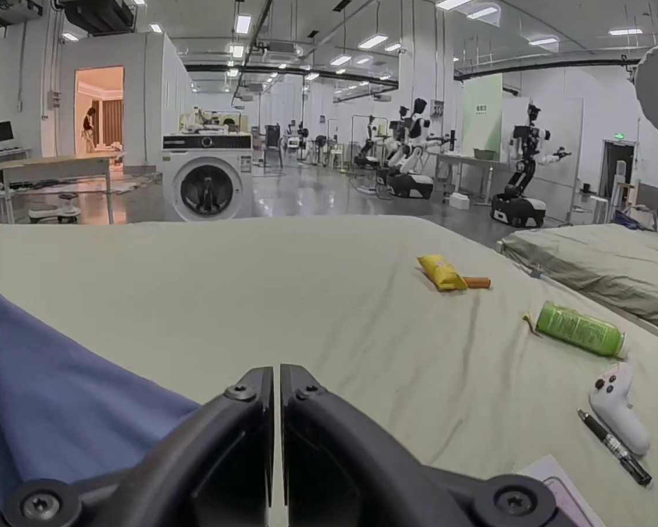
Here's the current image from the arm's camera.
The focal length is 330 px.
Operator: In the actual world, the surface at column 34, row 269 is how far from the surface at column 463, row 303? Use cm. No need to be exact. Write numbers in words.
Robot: eighty-seven centimetres
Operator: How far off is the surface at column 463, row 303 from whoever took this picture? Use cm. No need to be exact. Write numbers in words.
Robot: fifty-eight centimetres
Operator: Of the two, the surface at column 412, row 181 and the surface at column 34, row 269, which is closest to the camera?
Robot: the surface at column 34, row 269
